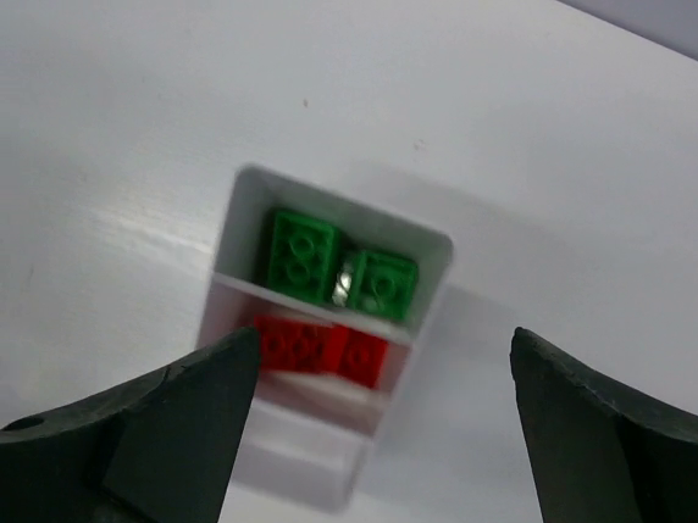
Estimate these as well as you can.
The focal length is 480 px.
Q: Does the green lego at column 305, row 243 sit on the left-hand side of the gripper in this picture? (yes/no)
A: Yes
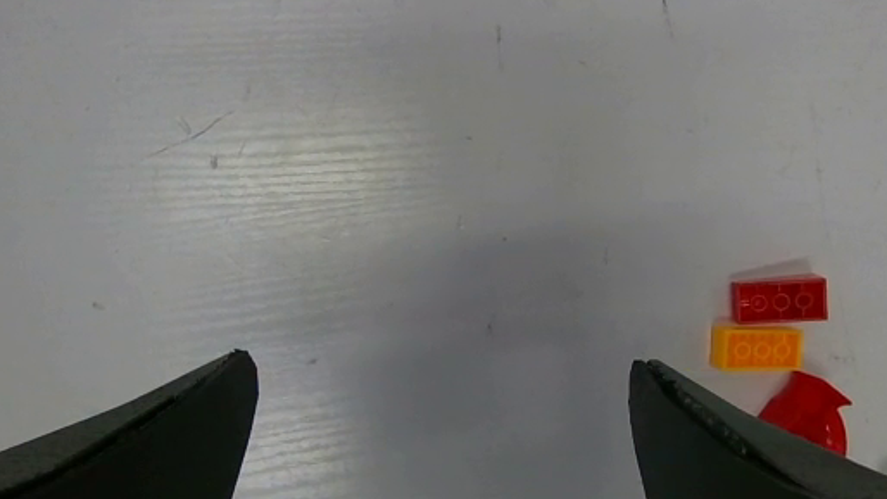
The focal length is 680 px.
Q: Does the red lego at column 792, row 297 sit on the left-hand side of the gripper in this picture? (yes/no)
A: No
